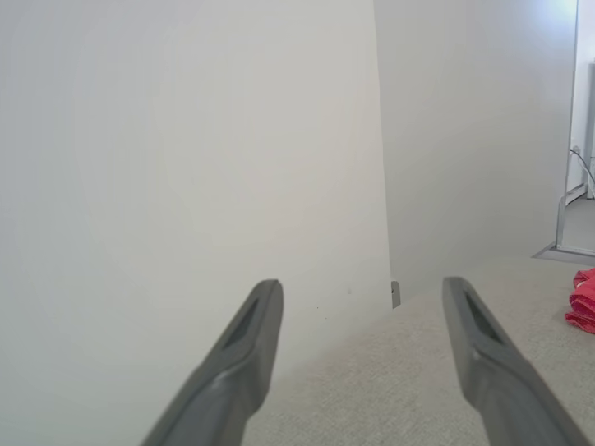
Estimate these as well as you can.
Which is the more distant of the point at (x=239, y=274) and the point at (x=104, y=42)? The point at (x=239, y=274) is further.
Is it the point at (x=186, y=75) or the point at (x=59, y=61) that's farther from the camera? The point at (x=186, y=75) sits farther back.
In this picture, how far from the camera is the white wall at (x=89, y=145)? It's roughly 37.4 centimetres from the lens.
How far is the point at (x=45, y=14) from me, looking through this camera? Its depth is about 33.5 centimetres.
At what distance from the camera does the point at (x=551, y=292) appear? It's 39.1 centimetres away.
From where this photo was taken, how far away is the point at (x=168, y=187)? I'd estimate 42.7 centimetres.
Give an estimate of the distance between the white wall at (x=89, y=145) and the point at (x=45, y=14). ~10.3 centimetres
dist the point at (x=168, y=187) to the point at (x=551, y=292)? About 41.3 centimetres, straight-line.
